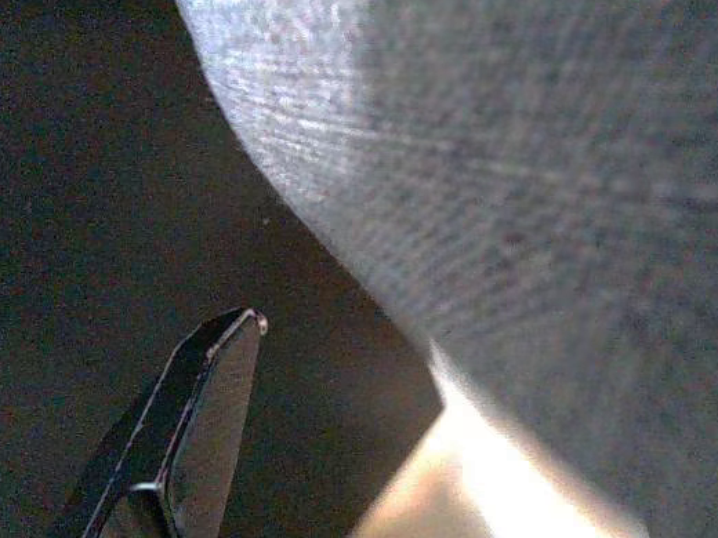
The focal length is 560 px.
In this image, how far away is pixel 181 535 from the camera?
0.077 m

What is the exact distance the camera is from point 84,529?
0.067 metres

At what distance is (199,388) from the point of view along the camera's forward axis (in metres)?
0.083

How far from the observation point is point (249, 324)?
10.8 centimetres

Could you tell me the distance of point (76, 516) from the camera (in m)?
0.069

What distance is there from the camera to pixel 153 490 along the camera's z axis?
7.1 centimetres
